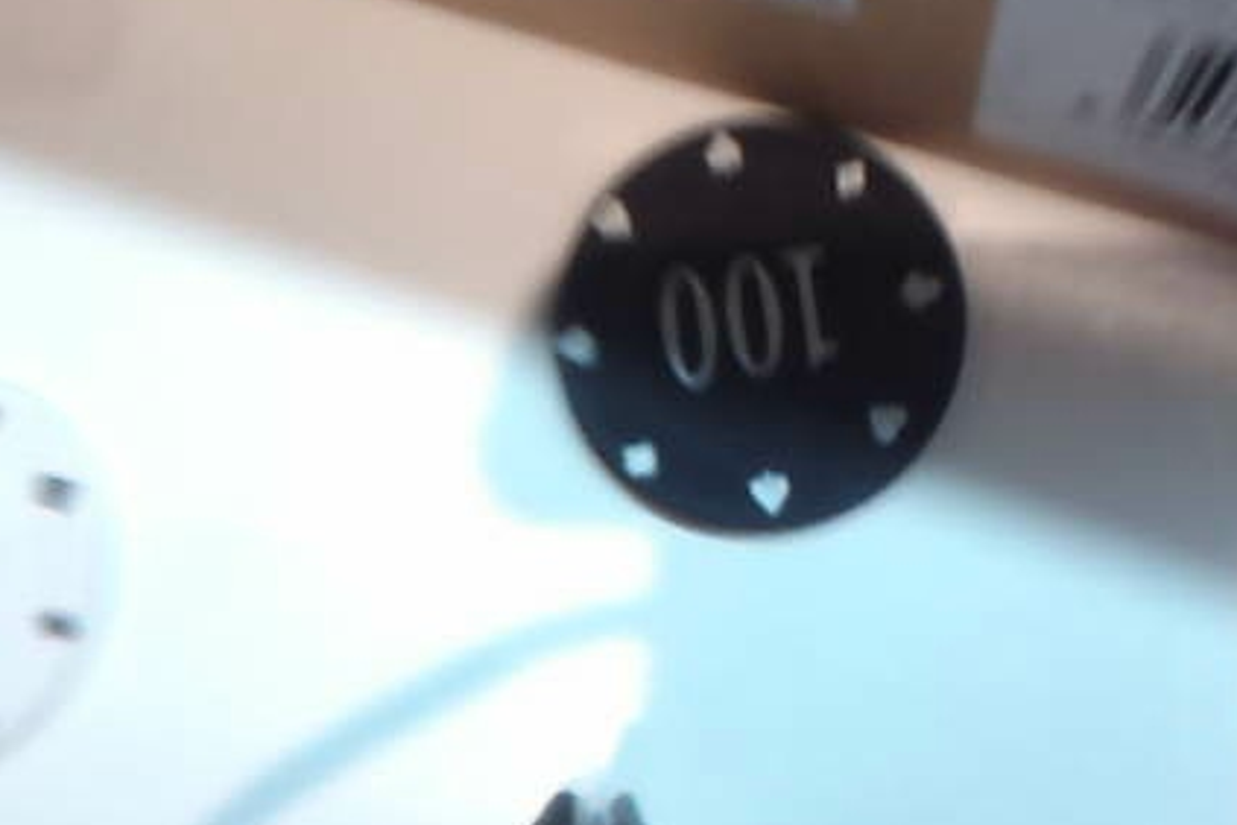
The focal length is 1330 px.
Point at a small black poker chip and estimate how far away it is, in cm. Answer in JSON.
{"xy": [761, 296], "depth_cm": 12.2}
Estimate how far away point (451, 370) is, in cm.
12.6
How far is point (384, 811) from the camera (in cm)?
11.9
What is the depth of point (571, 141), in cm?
12.9
